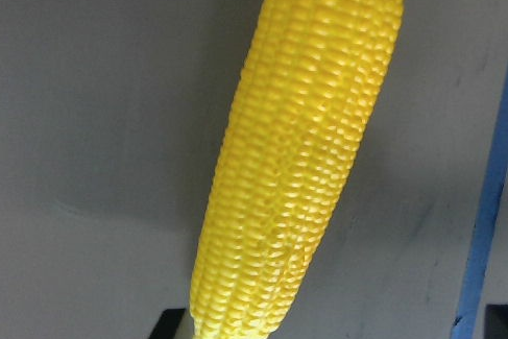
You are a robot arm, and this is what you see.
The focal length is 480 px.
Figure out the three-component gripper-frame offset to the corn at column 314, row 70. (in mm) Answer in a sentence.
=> You'd move 6 millimeters to the left, 82 millimeters up and 10 millimeters forward.
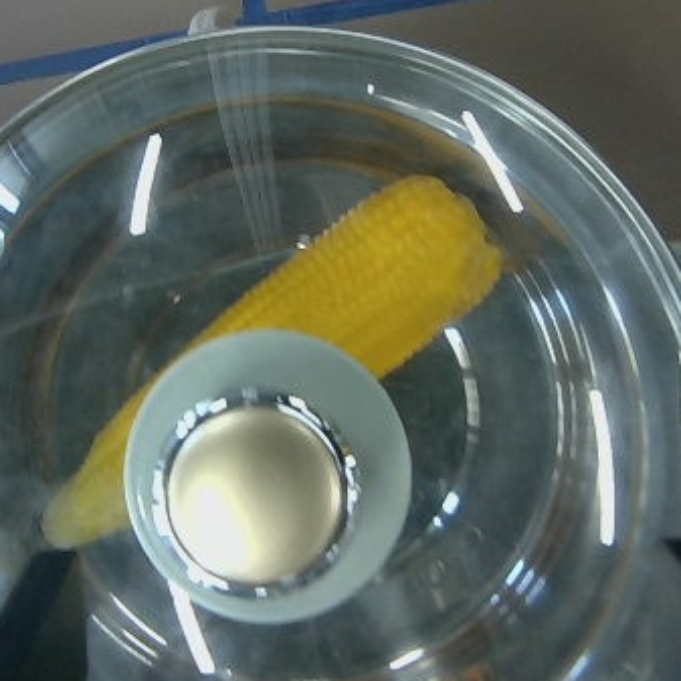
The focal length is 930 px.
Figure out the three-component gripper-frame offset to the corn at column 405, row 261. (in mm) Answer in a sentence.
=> You'd move 23 millimeters to the right, 33 millimeters up and 138 millimeters forward.
